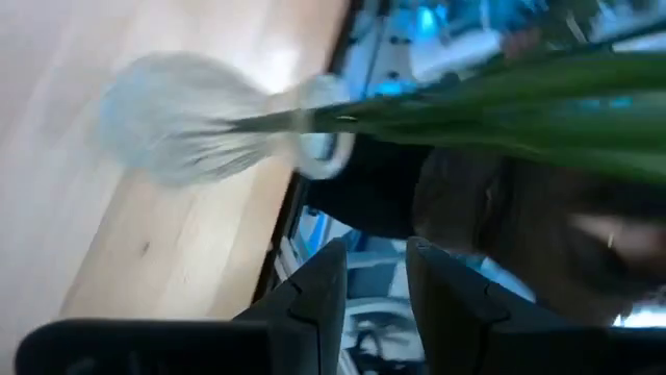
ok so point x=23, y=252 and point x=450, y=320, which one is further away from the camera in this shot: It would be point x=23, y=252.
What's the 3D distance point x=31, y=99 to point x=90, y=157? roughly 1.2 in
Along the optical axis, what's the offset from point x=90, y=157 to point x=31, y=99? That's about -0.8 in.
